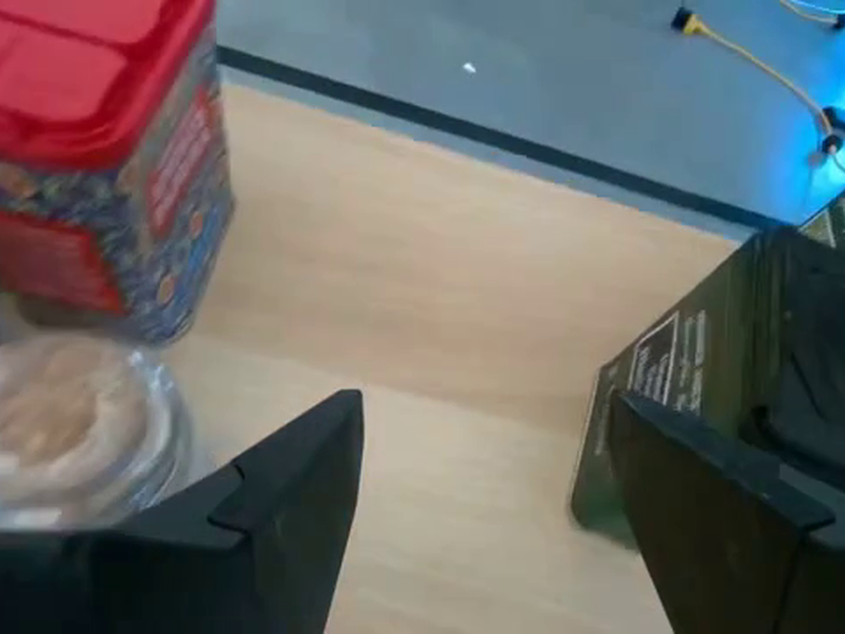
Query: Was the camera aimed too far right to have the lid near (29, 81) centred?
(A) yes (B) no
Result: A
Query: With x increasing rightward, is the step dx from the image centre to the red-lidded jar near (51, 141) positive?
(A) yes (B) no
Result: B
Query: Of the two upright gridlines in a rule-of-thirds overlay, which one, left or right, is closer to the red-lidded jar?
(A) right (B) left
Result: B
